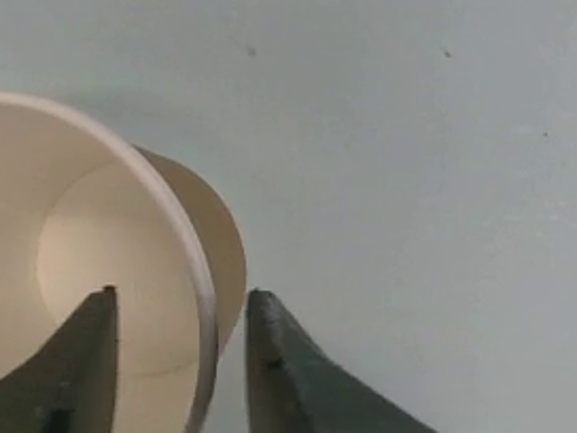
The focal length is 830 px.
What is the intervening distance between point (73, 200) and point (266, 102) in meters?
0.063

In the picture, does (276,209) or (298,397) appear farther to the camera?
(276,209)

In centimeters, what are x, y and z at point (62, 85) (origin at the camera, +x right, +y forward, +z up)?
(-6.6, 23.7, 3.8)

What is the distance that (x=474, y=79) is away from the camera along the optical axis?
0.721 ft

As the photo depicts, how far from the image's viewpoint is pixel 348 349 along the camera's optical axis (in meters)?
0.229

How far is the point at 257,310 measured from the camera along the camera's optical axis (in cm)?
13.3

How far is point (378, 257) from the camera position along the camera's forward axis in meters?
0.226

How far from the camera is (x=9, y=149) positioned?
18.2 cm

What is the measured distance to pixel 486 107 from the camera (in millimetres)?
220

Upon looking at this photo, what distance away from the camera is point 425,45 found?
22.1 cm

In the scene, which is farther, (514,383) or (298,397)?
(514,383)

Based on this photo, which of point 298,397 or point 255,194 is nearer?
point 298,397

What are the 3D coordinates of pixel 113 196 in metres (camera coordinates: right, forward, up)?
(-0.050, 0.235, 0.006)

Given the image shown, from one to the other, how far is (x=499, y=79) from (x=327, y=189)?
0.171 ft

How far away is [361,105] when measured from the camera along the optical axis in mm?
224

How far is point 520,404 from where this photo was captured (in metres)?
0.223

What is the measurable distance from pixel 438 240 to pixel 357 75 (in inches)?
1.91

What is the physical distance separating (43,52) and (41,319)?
7.8 centimetres

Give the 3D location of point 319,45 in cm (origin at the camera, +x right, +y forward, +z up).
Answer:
(0.8, 22.5, 4.6)

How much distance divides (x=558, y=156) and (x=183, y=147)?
0.323 feet

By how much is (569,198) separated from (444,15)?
0.184ft
